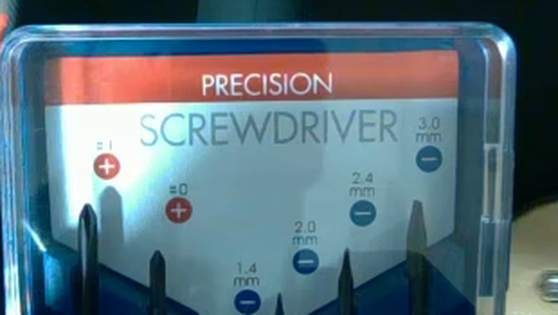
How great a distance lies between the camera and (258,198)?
0.075 m

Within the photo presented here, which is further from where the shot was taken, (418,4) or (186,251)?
(418,4)

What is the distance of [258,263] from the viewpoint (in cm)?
7.4

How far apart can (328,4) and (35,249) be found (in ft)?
0.387

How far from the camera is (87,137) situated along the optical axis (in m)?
0.073

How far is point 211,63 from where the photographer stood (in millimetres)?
74

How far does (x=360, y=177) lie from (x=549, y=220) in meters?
0.077

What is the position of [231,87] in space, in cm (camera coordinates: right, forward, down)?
(-0.6, 7.5, -0.9)

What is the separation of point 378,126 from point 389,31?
0.040 ft

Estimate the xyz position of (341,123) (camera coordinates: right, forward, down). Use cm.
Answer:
(0.8, 7.6, -0.4)

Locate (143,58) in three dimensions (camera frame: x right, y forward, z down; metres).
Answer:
(-0.017, 0.073, -0.013)

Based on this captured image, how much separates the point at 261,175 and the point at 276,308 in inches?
0.67

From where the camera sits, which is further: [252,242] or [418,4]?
[418,4]

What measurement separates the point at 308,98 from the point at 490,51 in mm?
24

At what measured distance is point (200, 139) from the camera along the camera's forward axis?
0.244 ft

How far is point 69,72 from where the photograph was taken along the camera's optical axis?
72 mm

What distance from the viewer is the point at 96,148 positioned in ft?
0.238

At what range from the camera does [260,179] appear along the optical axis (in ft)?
0.245

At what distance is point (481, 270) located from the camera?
0.076m
